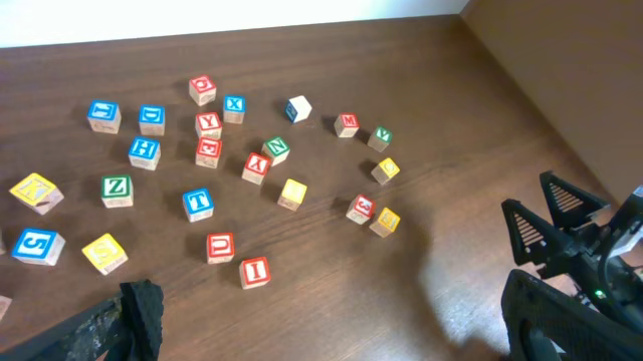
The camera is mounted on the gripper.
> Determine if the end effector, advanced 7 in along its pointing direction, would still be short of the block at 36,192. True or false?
True
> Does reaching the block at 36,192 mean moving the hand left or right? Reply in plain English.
To bring the tool in line with the block at 36,192, nudge it left.
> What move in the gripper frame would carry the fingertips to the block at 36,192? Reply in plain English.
In the gripper frame, the offset from the fingertips to the block at 36,192 is 12.5 in to the left, 3.8 in down and 9.7 in forward.
